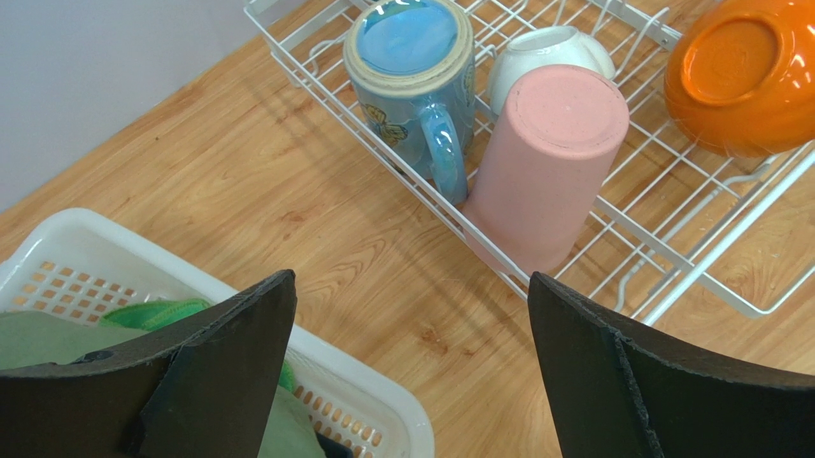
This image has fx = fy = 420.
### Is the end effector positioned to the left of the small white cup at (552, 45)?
Yes

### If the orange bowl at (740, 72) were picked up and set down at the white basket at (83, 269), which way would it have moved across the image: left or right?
Left

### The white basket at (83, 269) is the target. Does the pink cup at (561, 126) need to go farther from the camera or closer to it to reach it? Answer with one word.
Farther

